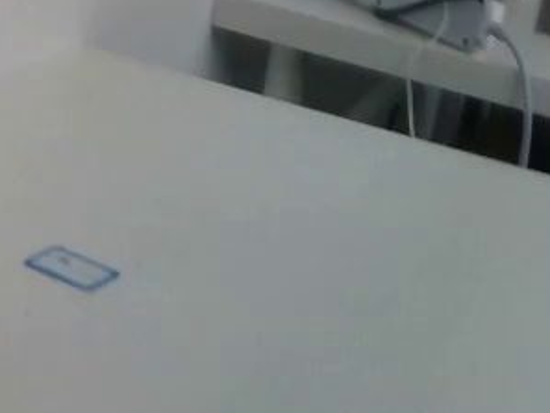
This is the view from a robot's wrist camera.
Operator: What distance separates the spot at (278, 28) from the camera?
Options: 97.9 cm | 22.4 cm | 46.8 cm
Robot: 97.9 cm
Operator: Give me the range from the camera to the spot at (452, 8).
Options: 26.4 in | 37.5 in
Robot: 37.5 in
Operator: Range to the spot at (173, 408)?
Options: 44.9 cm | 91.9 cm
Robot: 44.9 cm
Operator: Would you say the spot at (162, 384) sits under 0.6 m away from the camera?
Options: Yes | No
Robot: Yes
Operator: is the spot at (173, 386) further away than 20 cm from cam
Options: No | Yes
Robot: Yes
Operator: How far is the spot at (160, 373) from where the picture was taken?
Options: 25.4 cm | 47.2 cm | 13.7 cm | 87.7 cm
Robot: 47.2 cm
